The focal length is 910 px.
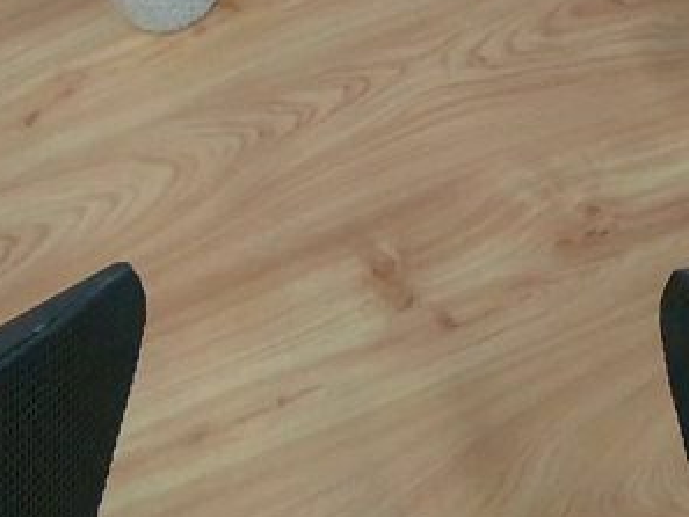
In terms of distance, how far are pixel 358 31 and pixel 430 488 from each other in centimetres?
21.9

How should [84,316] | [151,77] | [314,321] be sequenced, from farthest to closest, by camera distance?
[151,77]
[314,321]
[84,316]

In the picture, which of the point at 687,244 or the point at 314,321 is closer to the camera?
the point at 687,244

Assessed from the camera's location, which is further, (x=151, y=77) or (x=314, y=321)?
(x=151, y=77)

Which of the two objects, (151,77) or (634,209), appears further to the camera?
(151,77)

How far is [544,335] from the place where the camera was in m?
0.371

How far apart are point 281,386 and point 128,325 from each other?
24.7cm

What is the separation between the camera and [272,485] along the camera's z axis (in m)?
0.377

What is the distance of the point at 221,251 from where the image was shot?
419 mm

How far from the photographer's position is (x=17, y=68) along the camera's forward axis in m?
0.485

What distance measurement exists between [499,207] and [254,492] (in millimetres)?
156

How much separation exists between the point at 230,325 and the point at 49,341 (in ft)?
0.952

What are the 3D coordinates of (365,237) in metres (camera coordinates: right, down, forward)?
(0.010, -0.010, 0.404)

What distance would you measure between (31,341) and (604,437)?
283 millimetres

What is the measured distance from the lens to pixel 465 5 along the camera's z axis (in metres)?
0.433

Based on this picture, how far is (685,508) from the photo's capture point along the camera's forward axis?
0.337 m

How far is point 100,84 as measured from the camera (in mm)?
468

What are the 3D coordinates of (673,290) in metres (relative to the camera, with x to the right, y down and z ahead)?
(0.052, 0.005, 0.142)

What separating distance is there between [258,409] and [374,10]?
201 millimetres

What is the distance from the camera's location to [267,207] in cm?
42.1

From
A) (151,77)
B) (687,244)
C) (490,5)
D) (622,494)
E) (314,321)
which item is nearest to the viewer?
(622,494)

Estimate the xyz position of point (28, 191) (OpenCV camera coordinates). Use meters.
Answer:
(-0.155, -0.034, 0.455)

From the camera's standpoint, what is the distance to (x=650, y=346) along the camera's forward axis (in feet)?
1.177
